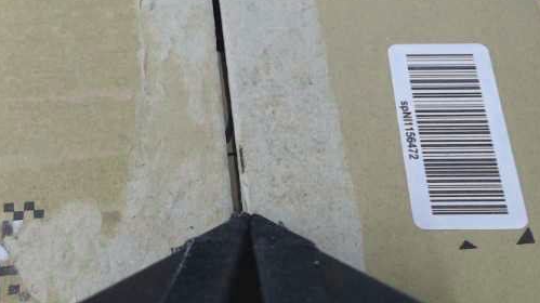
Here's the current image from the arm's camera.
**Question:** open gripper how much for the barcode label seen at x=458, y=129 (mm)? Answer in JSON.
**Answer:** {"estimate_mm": 29}

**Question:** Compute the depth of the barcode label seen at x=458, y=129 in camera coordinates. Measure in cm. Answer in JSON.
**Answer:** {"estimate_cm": 18.2}

